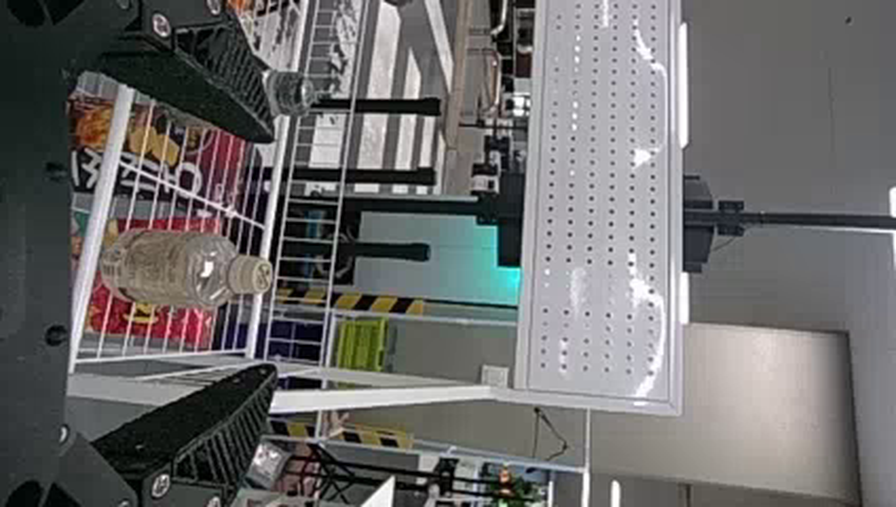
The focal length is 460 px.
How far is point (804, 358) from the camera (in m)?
2.007
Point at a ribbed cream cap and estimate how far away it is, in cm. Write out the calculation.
Location: (250, 273)
Opposite edges: (250, 256), (250, 292)
Apparent size = 292 − 256 = 36 px
Real size ≈ 2.9 cm
Depth = focal length × real size ÷ apparent size = 460 × 2.9 ÷ 36 = 37.1 cm
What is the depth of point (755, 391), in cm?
200.4
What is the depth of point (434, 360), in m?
2.229
